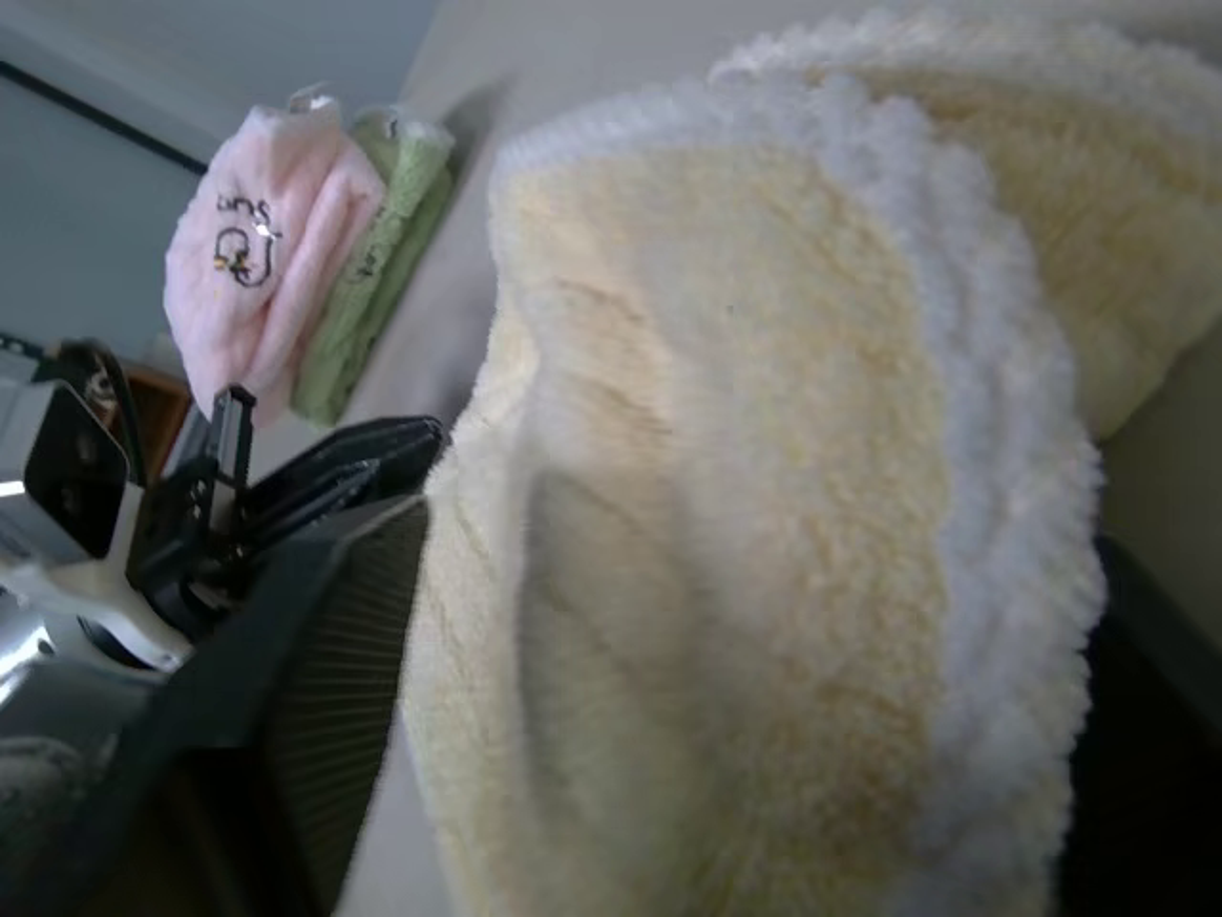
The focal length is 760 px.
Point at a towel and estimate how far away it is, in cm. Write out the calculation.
Location: (409, 151)
Endpoints: (346, 404), (411, 121)
Apparent size = √((411 − 346)² + (404 − 121)²) = 290 px
Actual size ≈ 15.3 cm
Depth = focal length × actual size ÷ apparent size = 760 × 15.3 ÷ 290 = 40.1 cm
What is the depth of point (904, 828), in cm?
6.0
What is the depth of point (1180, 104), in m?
0.070
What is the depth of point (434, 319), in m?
0.348
